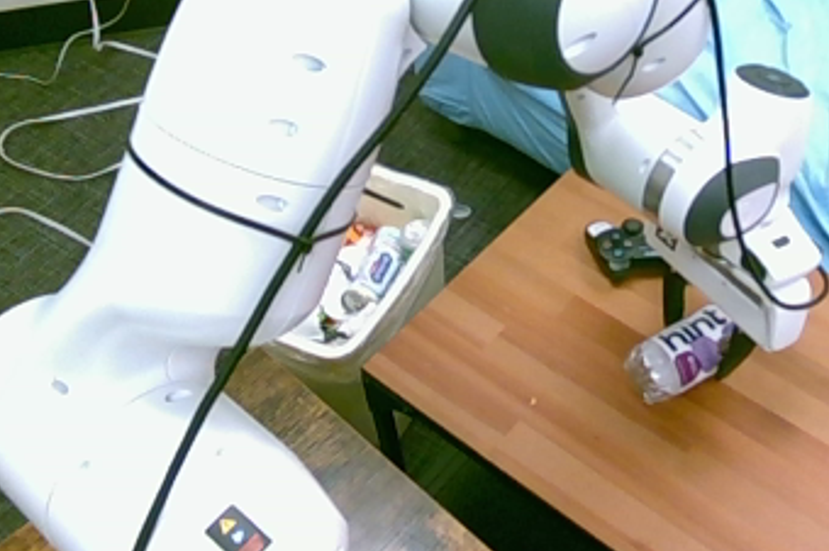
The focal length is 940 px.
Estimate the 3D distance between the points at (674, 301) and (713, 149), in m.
0.292
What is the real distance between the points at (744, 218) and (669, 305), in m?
0.264
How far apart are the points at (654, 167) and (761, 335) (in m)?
0.228
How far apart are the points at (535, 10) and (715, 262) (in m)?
0.588
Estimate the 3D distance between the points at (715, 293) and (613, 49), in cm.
57.8
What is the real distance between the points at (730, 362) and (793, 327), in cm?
9.8
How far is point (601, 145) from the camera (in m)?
0.822
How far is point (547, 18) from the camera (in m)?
0.405
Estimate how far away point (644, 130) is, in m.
0.808
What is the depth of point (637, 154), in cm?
80.4
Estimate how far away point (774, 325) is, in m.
0.884
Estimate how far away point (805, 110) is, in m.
0.817
